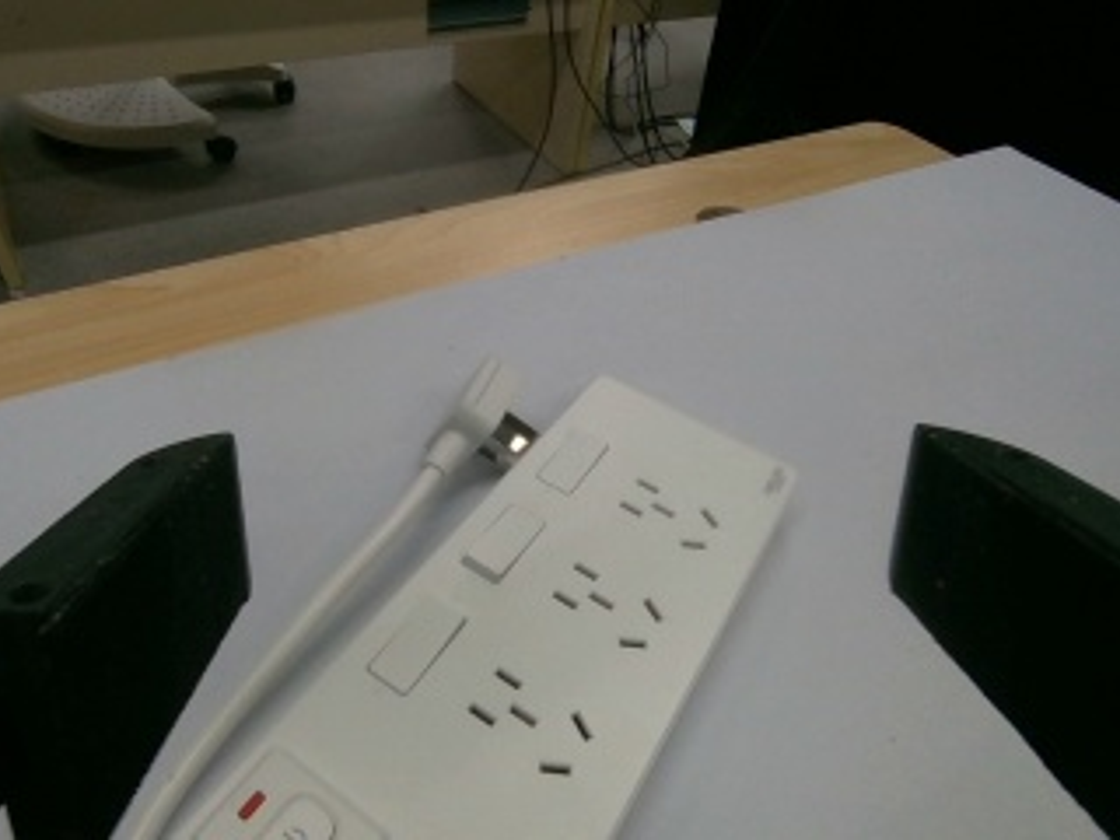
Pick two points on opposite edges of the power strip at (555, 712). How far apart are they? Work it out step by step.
True size ≈ 8.4 cm
Edge pixels: (411, 580), (635, 786)
Apparent size = √((635 - 411)² + (786 - 580)²) = 304 px
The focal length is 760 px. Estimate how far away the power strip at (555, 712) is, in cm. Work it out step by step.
Depth = focal length · true size / apparent size = 760 · 8.4 / 304 = 21.0 cm
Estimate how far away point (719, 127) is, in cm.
136.9
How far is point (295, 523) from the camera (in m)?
0.27
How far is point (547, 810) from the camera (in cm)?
18.8
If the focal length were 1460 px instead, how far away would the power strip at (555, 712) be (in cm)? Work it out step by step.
Depth = focal length · true size / apparent size = 1460 · 8.4 / 304 = 40.3 cm
